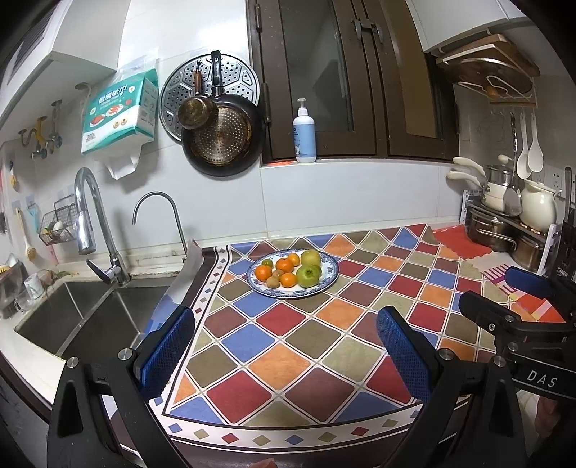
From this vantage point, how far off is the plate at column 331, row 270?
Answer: Approximately 50.8 cm.
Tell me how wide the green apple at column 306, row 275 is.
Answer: Approximately 4.9 cm.
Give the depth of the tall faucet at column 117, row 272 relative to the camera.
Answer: Approximately 53.9 cm.
